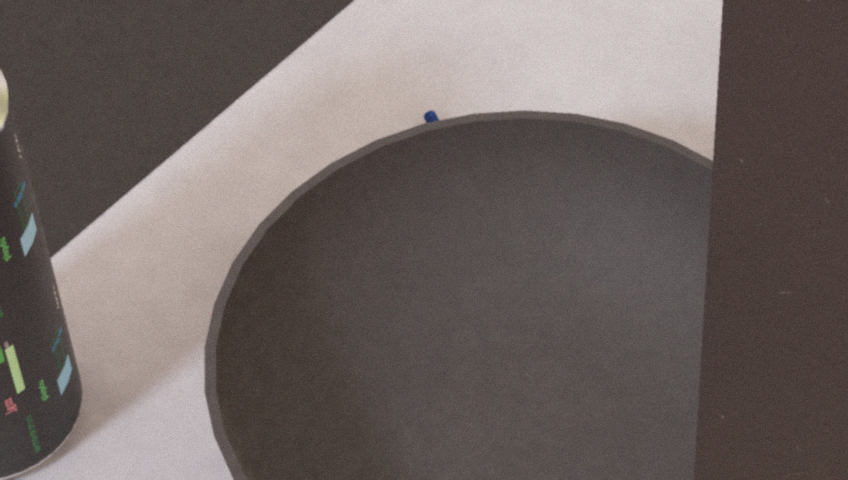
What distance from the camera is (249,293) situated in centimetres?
73.4

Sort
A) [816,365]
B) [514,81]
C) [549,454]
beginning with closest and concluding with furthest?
1. [816,365]
2. [549,454]
3. [514,81]

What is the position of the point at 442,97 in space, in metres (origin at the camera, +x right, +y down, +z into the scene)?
(0.006, -0.044, 0.826)

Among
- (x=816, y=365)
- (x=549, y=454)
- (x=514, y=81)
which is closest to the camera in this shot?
(x=816, y=365)

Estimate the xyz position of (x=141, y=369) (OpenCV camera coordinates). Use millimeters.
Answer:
(-81, 37, 767)

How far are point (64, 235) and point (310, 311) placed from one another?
3.319ft

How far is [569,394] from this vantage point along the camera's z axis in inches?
29.51

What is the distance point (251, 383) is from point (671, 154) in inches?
5.26

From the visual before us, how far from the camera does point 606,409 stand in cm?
74.6

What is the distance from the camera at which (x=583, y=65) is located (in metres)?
0.832

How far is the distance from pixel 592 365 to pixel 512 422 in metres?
0.030

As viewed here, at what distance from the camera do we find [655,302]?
759mm

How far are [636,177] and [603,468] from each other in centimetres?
8.5

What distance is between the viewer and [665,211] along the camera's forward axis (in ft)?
2.487

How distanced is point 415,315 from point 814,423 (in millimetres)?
287

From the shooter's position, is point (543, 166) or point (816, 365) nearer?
point (816, 365)

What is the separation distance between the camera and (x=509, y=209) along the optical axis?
2.525ft

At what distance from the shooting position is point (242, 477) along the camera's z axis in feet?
2.250

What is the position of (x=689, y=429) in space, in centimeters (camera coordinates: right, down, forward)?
(7.3, 5.2, 73.9)

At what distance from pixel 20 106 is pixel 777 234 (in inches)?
55.56

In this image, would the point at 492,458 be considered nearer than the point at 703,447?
No

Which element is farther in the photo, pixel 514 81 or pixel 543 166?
pixel 514 81

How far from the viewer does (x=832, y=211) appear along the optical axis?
0.439 m
